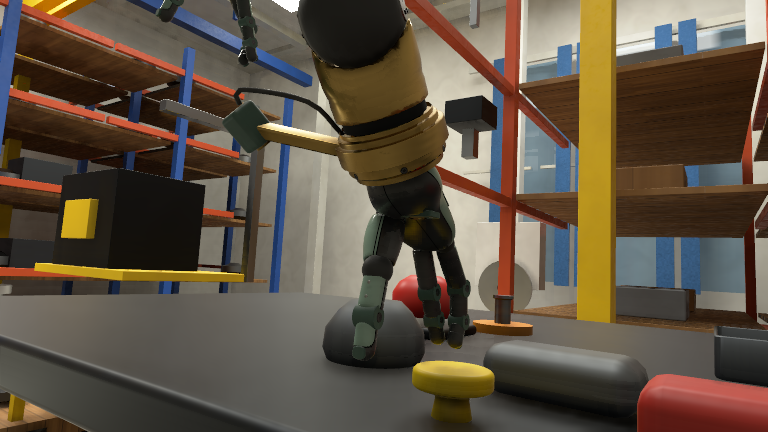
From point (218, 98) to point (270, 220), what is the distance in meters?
4.483

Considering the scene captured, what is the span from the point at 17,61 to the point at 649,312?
8357 millimetres

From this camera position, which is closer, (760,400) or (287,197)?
(760,400)

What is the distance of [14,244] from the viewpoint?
19.122ft

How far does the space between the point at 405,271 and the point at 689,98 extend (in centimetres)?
684.8

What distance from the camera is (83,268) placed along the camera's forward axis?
2157 mm

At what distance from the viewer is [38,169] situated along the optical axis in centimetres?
604.9

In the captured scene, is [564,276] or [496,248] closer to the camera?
[496,248]

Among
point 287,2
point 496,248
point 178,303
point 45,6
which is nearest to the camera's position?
point 178,303

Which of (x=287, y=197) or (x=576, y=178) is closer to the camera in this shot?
(x=576, y=178)

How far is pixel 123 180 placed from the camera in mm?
2173

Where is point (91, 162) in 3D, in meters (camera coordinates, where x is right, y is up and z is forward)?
(-5.357, 0.980, 8.864)

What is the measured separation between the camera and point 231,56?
1204.3 cm

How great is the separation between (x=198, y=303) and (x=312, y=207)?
8.504m

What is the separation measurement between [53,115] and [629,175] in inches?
250.55

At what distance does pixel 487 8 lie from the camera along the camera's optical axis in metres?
9.232

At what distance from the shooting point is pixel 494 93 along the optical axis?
8503 millimetres

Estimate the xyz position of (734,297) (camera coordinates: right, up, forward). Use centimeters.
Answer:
(480.1, -111.6, 662.9)

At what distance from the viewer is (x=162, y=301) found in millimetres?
1147

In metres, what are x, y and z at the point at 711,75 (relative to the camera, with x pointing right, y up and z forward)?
(1.939, 0.832, 2.865)

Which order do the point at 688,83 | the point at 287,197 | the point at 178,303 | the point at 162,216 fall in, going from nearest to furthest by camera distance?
1. the point at 178,303
2. the point at 162,216
3. the point at 688,83
4. the point at 287,197

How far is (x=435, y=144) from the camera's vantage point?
260 millimetres

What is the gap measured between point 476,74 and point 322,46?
31.379 feet
